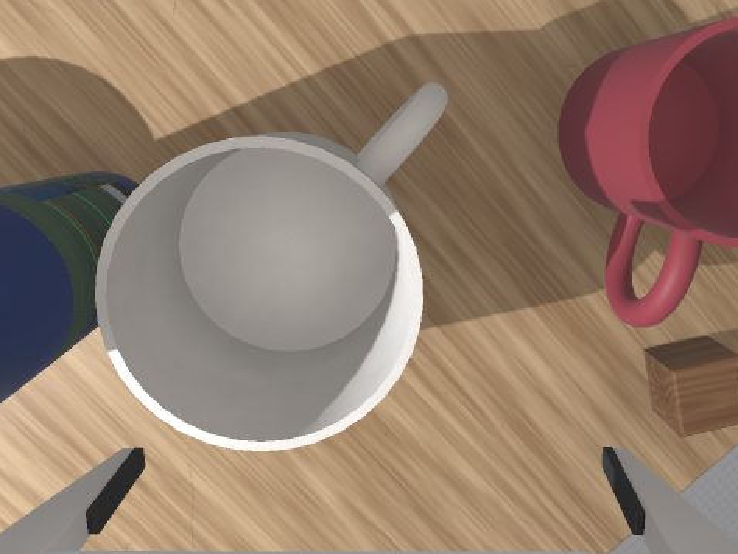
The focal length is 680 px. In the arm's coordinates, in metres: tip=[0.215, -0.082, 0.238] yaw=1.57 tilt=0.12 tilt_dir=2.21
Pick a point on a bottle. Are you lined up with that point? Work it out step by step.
Bottle: at (3, 287)
Going straight down, the gripper lands at: (363, 280)
Gap right in the picture ~ -0.081 m
Gap up in the picture ~ 0.028 m
Picture right, in the arm's axes = (cos(yaw), sin(yaw)) = (cos(1.57), sin(1.57)) = (0.001, 1.000)
Picture up, in the arm's axes = (-sin(yaw), cos(yaw)) = (-1.000, 0.001)
Move = gap right * picture right + gap up * picture up = -0.081 * (0.001, 1.000) + 0.028 * (-1.000, 0.001) = (-0.028, -0.081) m
Goal = tip + move = (0.215, -0.082) + (-0.028, -0.081) = (0.187, -0.163) m
Length of the move = sqrt((-0.028)**2 + (-0.081)**2) = 0.086 m
Lined up (within 0.02 m)? 0.086 >= 0.02, so no
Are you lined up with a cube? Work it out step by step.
Cube: at (696, 385)
Going straight down, the gripper lands at: (363, 280)
Gap right in the picture ~ 0.129 m
Gap up in the picture ~ -0.040 m
Picture right, in the arm's axes = (cos(yaw), sin(yaw)) = (cos(1.57), sin(1.57)) = (0.001, 1.000)
Picture up, in the arm's axes = (-sin(yaw), cos(yaw)) = (-1.000, 0.001)
Move = gap right * picture right + gap up * picture up = 0.129 * (0.001, 1.000) + (-0.040) * (-1.000, 0.001) = (0.040, 0.129) m
Goal = tip + move = (0.215, -0.082) + (0.040, 0.129) = (0.255, 0.047) m
Length of the move = sqrt(0.040**2 + 0.129**2) = 0.135 m
Lined up (within 0.02 m)? 0.135 >= 0.02, so no
